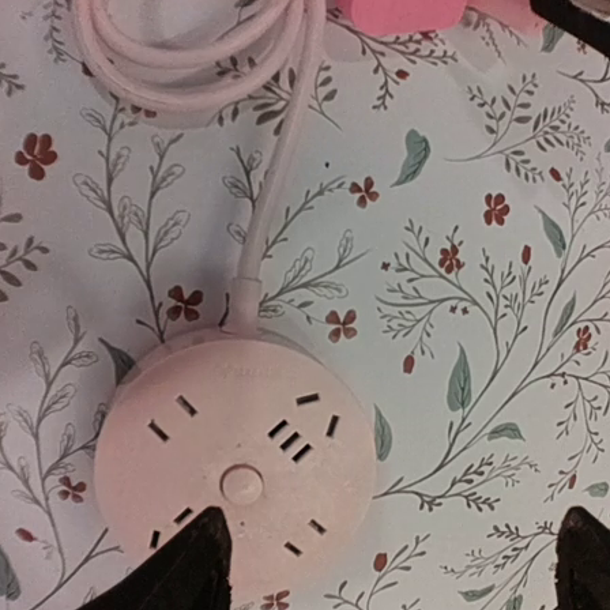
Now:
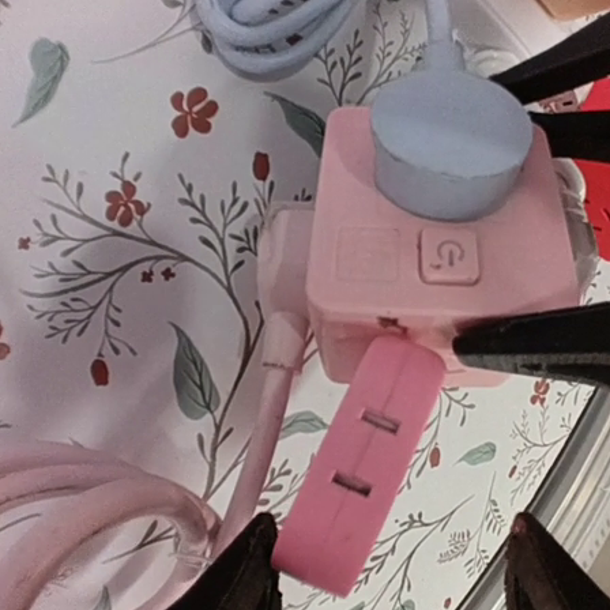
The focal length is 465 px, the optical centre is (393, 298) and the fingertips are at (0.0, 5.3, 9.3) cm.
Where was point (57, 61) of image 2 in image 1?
[422, 151]
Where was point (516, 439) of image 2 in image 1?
out of view
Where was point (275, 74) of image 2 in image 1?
[542, 195]
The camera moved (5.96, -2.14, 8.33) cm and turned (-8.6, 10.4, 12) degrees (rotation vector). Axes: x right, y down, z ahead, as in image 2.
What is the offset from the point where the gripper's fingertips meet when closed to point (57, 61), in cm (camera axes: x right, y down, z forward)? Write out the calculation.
Same point in image 1: (422, 151)
Lens distortion: too large to triangulate
Depth: about 9.9 cm
Right of the camera: about -9.8 cm
Down from the camera: about -6.9 cm
Offset = (right, down, depth) - fingertips = (-9.8, -6.9, 9.9) - (0.0, 5.3, 9.3) = (-9.8, -12.2, 0.6) cm
If I closed now, would that point be between the fingertips? no
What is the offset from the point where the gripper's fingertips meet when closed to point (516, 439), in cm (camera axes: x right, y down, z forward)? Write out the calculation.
Same point in image 1: out of view, so can't triangulate
Depth: about 24.8 cm
Right of the camera: about 7.0 cm
Down from the camera: about 7.9 cm
Offset = (right, down, depth) - fingertips = (7.0, 7.9, 24.8) - (0.0, 5.3, 9.3) = (7.0, 2.6, 15.5) cm
If I closed now, would that point be between the fingertips? no
